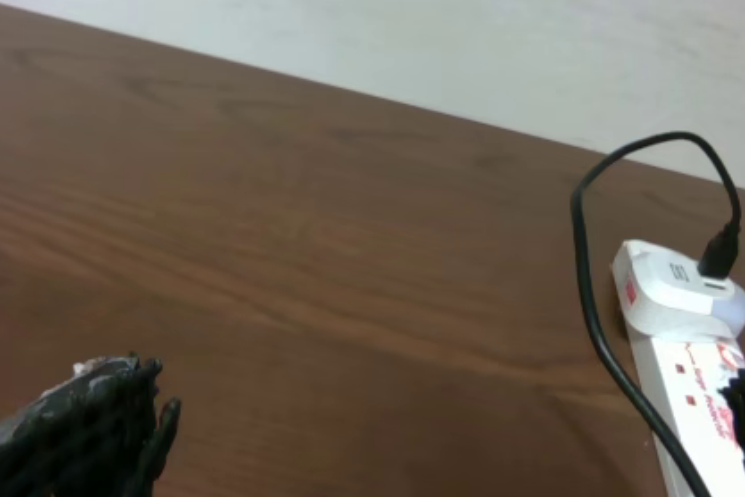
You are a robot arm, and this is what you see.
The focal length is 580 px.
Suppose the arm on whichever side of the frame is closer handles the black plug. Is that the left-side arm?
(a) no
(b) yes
(a) no
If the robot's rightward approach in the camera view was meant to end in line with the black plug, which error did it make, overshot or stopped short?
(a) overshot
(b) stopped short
(b) stopped short
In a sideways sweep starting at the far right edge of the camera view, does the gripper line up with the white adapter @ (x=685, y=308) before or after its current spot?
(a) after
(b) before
(b) before
